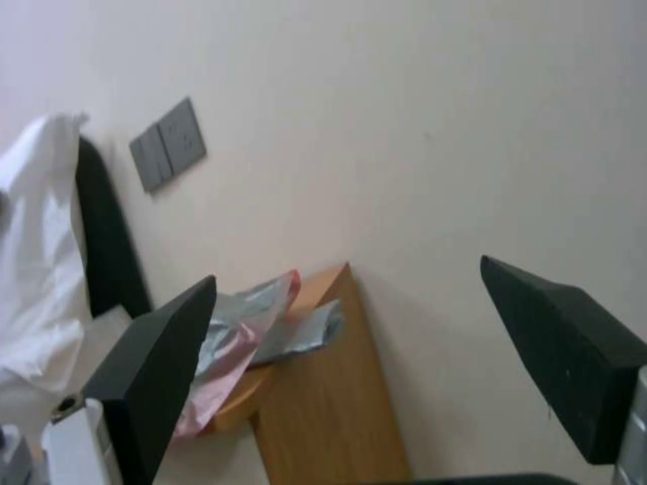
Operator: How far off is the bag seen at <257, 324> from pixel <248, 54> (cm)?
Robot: roughly 41.0 centimetres
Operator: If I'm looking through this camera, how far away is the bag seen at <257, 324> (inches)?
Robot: roughly 12.1 inches
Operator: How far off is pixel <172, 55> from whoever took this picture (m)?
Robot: roughly 0.617 metres
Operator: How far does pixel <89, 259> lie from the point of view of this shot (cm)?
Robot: roughly 67.8 centimetres
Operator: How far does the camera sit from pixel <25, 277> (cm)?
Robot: roughly 58.3 centimetres
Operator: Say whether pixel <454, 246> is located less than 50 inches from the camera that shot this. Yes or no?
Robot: yes
